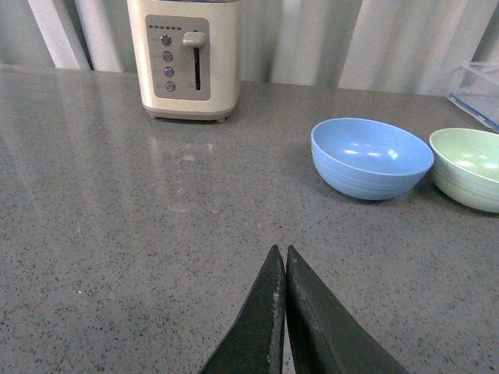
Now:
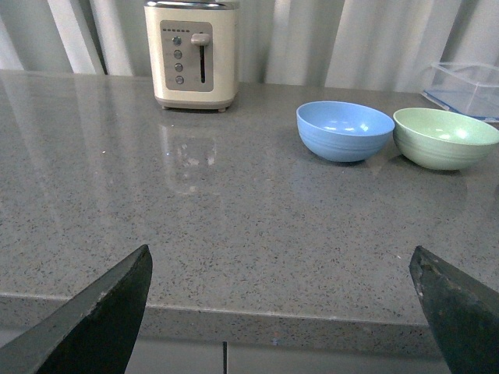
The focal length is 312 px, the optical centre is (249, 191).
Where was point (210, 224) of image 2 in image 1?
[200, 303]
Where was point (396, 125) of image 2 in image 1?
[435, 157]
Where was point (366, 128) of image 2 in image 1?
[394, 156]
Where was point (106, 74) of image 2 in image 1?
[92, 69]
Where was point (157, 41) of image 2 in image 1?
[142, 40]
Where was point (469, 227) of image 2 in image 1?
out of view
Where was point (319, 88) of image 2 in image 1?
[332, 89]
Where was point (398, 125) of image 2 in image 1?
[437, 157]
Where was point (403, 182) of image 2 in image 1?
[442, 229]
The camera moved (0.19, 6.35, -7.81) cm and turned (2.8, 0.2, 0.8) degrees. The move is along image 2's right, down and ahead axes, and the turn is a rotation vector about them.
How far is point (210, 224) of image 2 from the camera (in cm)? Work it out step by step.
In image 1: (200, 303)
Lens distortion: small
Without the rotation = (200, 303) rotated by (-2.8, -0.2, -0.8) degrees = (200, 321)
Disparity in y = 321 - 224 = 97 px
Pixels from centre = 321 - 191 = 130 px
Depth = (focal length × move down - pixels from centre × move ahead) / disparity = (312 × 6.35 - 130 × (-7.81)) / 97 = (1981.2 - (-1015.3)) / 97 = 2996.5 / 97 = 30.9 cm
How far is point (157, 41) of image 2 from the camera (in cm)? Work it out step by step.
In image 1: (142, 40)
Lens distortion: small
Without the rotation = (142, 40) rotated by (-2.8, -0.2, -0.8) degrees = (141, 60)
Disparity in y = 60 - 41 = 19 px
Pixels from centre = 60 - 191 = -131 px
Depth = (focal length × move down - pixels from centre × move ahead) / disparity = (312 × 6.35 - (-131) × (-7.81)) / 19 = (1981.2 - 1023.11) / 19 = 958.09 / 19 = 50.4 cm
